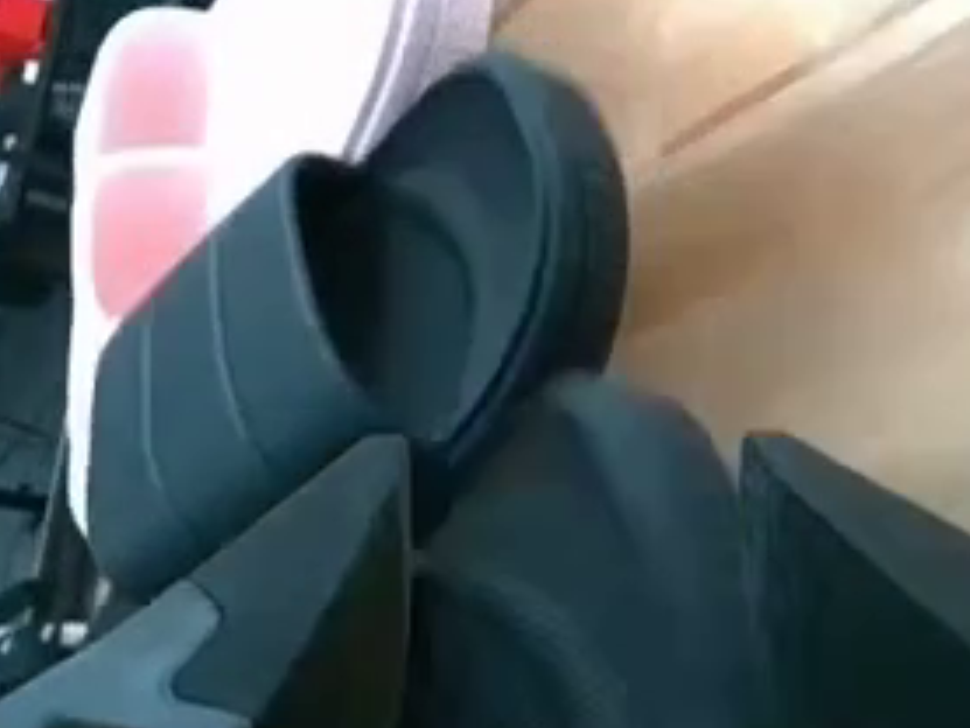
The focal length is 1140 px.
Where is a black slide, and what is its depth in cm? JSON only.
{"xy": [400, 285], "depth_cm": 23.6}
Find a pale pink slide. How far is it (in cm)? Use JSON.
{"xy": [260, 78], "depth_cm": 35.2}
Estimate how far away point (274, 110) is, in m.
0.327
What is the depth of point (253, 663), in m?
0.063
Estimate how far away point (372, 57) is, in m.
0.264
